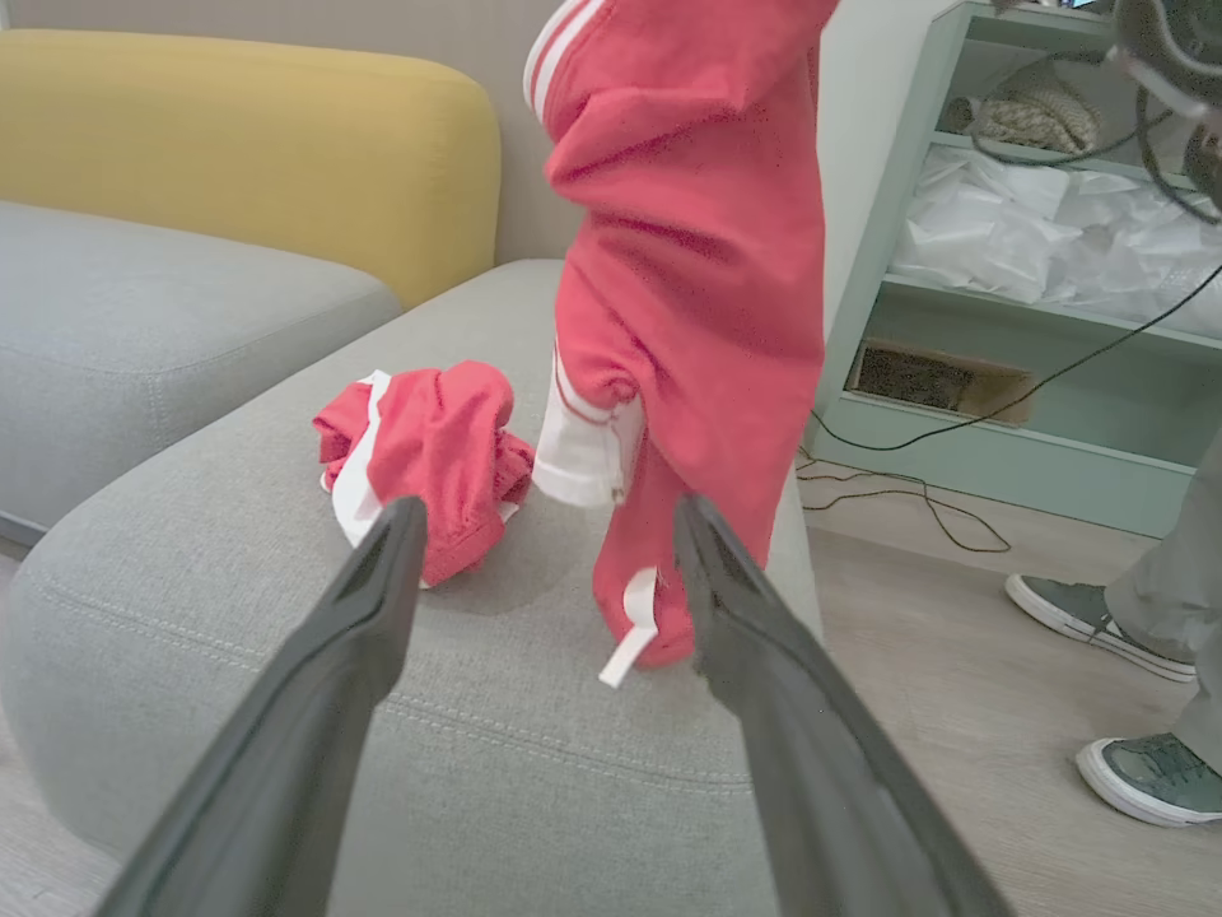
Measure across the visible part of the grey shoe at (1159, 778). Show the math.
True size: about 10.1 cm
Edge pixels: (1156, 735), (1164, 825)
Size in the image = sqrt((1164 - 1156)^2 + (825 - 735)^2) = 90 px
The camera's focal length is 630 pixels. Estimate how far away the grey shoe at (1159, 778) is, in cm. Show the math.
Depth = focal length * true size / size in the image = 630 * 10.1 / 90 = 70.7 cm
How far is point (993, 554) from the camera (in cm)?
117.7
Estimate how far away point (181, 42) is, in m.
1.186
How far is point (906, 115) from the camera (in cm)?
123.5
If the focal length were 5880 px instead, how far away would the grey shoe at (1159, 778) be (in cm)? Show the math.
Depth = focal length * true size / size in the image = 5880 * 10.1 / 90 = 659.9 cm
